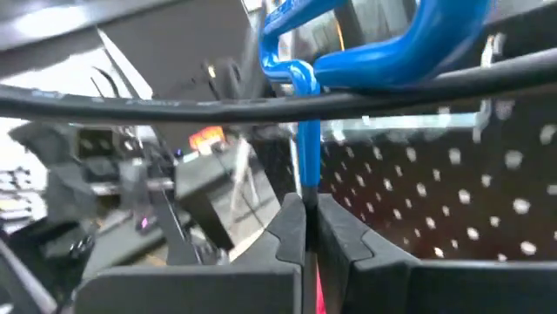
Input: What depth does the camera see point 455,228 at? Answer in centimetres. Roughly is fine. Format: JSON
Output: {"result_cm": 17}
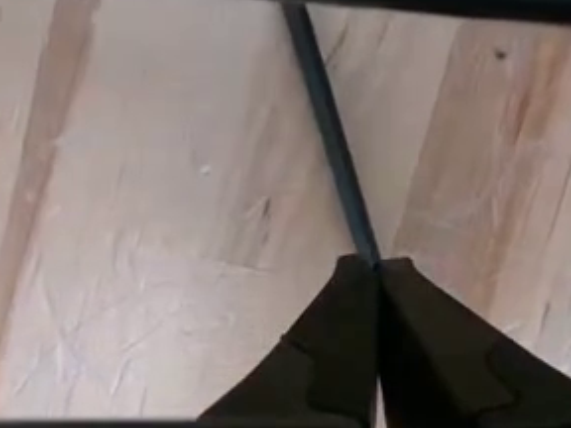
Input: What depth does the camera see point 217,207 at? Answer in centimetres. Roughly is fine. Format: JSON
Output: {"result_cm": 15}
